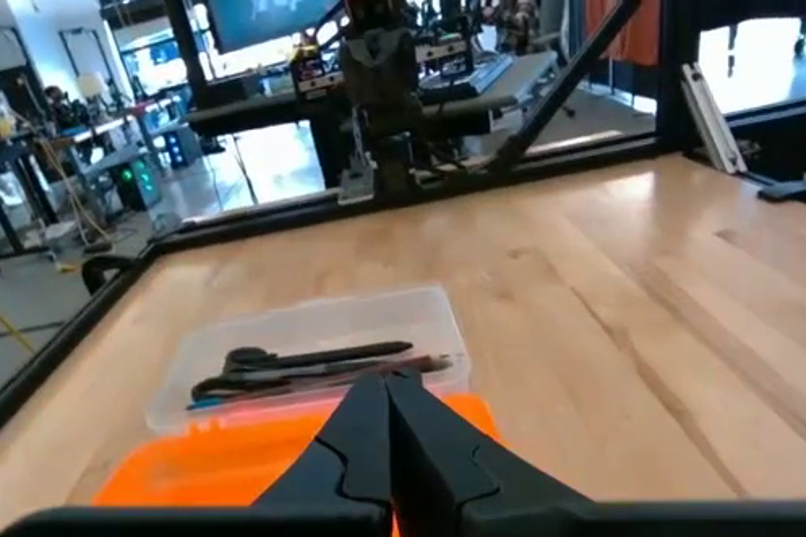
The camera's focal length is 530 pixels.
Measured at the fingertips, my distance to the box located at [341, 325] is 33 cm.
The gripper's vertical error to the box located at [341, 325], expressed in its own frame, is 12 cm down.
